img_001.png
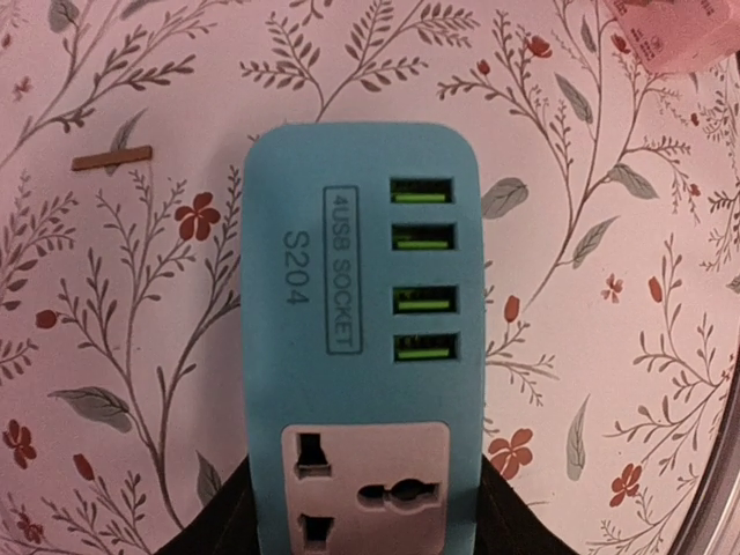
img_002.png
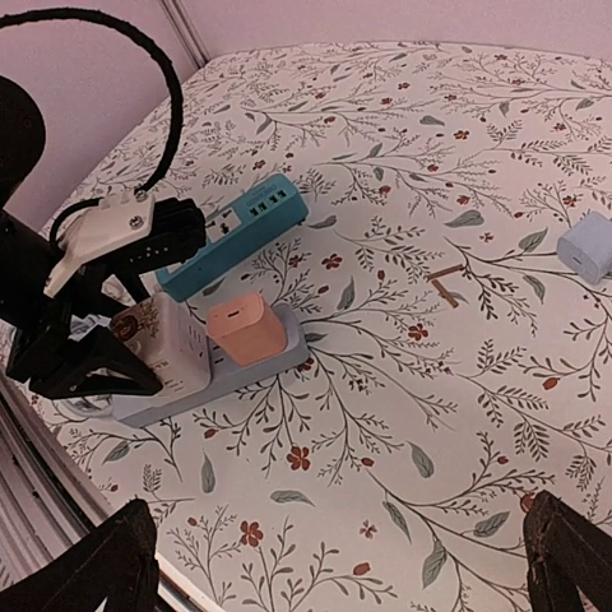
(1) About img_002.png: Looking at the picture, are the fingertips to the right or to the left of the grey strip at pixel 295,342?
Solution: right
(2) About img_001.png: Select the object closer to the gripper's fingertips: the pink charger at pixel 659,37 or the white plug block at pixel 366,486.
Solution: white plug block
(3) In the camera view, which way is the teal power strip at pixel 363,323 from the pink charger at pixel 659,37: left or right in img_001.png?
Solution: left
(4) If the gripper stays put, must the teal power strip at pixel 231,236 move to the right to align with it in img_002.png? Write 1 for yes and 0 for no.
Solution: 1
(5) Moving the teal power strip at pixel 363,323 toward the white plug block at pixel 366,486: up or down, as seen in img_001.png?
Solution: down
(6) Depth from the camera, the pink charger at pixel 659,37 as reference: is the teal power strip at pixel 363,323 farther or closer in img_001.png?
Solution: closer
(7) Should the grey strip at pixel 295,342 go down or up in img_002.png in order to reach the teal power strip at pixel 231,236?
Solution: up
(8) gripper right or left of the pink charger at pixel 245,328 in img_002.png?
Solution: right
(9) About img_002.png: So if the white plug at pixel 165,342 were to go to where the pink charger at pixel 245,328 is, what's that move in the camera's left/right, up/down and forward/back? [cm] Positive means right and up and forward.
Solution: (+5.2, +0.9, +0.8)
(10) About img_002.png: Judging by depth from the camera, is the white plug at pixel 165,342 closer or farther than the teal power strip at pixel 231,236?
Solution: closer
